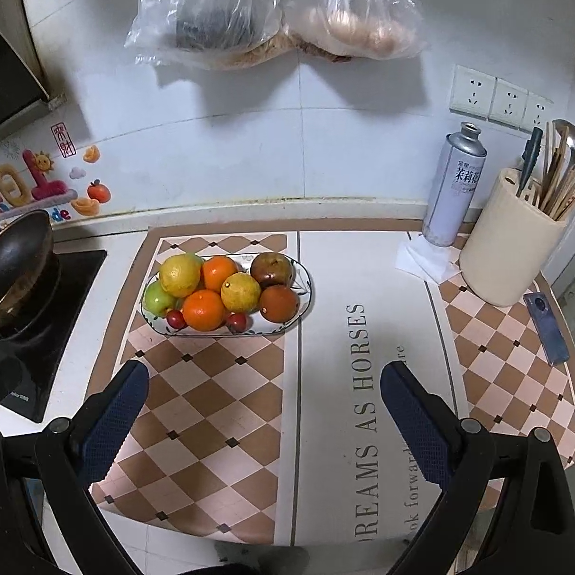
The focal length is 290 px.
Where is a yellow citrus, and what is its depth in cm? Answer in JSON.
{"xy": [241, 292], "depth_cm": 39.9}
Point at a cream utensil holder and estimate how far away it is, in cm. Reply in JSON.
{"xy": [513, 253], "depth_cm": 32.8}
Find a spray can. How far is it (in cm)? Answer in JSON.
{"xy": [458, 186], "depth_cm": 39.8}
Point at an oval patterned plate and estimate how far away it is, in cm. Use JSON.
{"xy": [305, 286], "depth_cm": 45.0}
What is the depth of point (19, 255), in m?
0.51
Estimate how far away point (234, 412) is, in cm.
36.0
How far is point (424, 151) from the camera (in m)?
0.44
